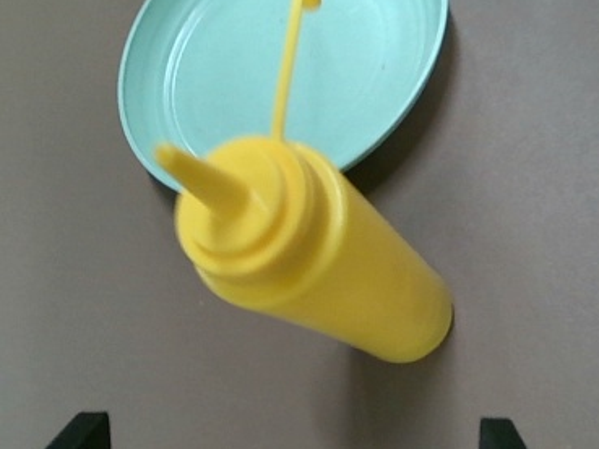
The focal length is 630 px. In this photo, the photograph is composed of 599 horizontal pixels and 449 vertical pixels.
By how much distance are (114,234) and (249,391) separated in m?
0.131

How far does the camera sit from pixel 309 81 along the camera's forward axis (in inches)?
13.57

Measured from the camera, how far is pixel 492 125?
29.8 cm

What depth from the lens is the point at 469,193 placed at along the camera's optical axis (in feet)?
0.956

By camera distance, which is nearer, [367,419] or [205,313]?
[367,419]

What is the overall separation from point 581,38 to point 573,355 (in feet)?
0.501

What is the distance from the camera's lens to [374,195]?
0.312 m

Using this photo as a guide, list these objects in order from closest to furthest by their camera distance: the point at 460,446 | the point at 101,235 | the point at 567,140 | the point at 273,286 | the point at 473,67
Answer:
the point at 273,286 < the point at 460,446 < the point at 567,140 < the point at 473,67 < the point at 101,235

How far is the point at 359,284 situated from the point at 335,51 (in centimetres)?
19.8

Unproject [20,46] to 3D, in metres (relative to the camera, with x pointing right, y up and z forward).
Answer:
(-0.207, 0.133, 0.475)

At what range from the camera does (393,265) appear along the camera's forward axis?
203 mm

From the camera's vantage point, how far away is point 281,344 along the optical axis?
30.7cm

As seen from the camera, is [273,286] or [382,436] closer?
[273,286]

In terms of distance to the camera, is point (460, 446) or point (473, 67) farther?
point (473, 67)

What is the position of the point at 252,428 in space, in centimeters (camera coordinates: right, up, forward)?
(-2.2, -9.6, 30.0)

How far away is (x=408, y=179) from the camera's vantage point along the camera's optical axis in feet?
1.007

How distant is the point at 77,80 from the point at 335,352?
27.1 cm

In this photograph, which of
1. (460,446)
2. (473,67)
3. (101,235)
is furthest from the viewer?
(101,235)

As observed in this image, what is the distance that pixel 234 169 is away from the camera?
0.159 meters

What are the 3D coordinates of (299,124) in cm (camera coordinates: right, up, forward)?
(0.0, 5.4, 33.7)

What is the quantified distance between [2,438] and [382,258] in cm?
27.5

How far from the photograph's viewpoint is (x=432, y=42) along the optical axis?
0.297 meters

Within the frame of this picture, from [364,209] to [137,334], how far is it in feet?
0.676
